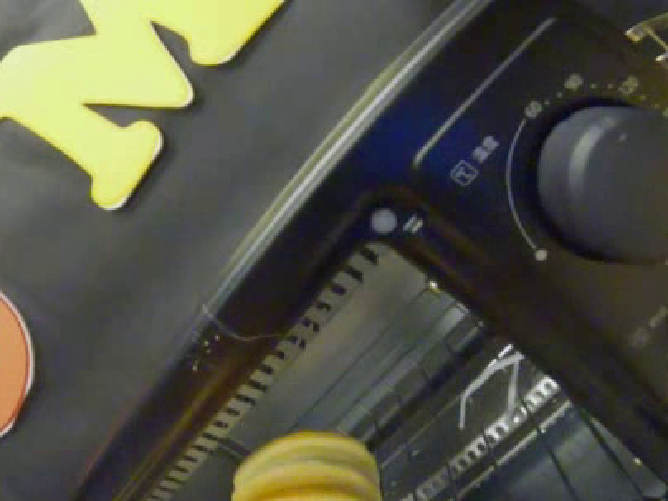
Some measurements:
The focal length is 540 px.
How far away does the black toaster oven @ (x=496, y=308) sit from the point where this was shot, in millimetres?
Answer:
About 108 millimetres from the camera.
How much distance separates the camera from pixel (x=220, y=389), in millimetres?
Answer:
Depth: 114 millimetres.
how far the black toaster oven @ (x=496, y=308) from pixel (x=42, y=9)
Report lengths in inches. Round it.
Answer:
My estimate is 29 inches.
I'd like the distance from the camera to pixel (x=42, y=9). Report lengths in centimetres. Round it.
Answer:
It's 58 centimetres away.
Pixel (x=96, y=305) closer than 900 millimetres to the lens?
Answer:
Yes.
